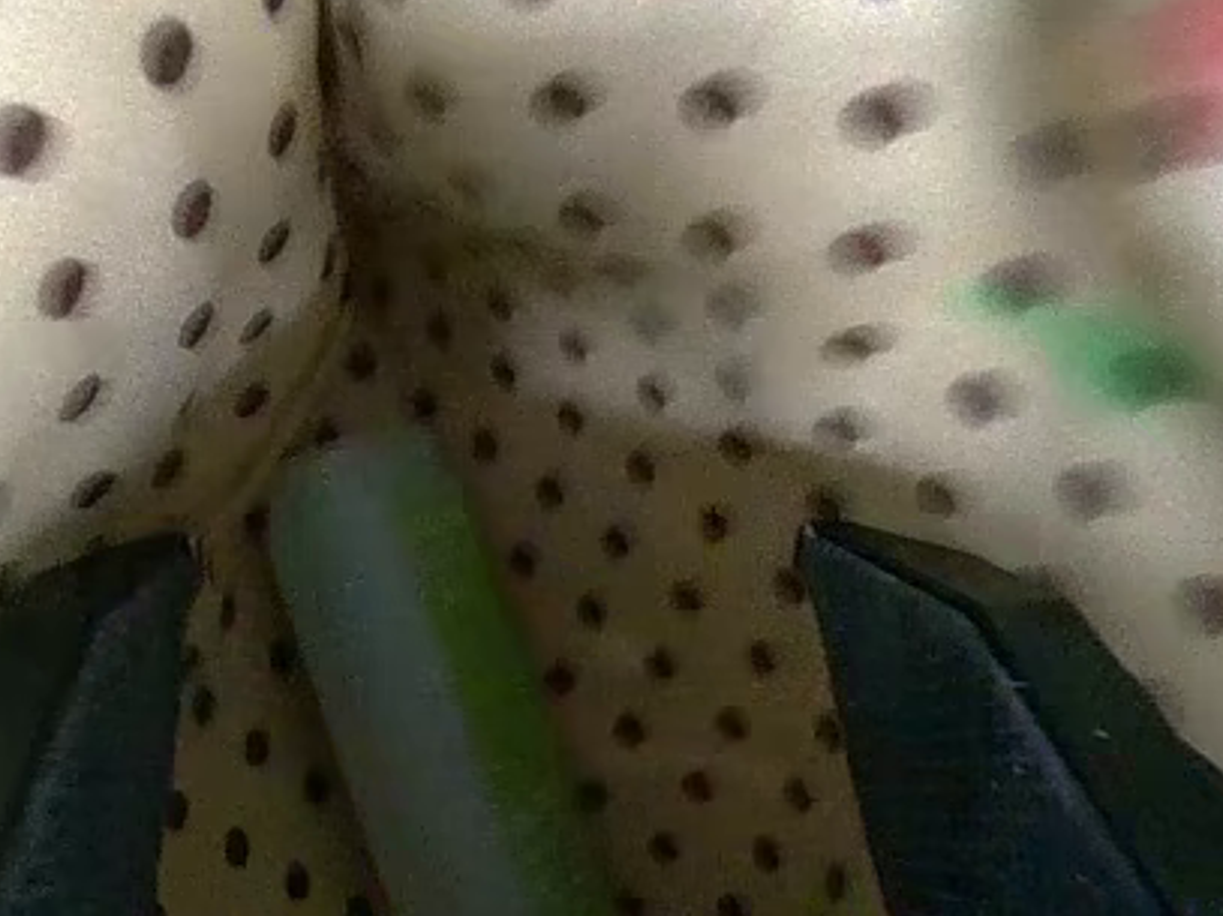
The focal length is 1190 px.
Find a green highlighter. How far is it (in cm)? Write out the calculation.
Pixel: (407, 629)
Edge pixels: (377, 864), (568, 799)
Size in pixels = sqrt((568 - 377)**2 + (864 - 799)**2) = 202 px
True size ~ 2.2 cm
Depth = focal length * true size / size in pixels = 1190 * 2.2 / 202 = 13.0 cm
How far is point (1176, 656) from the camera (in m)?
0.082
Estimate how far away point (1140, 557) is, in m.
0.083
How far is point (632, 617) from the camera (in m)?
0.133
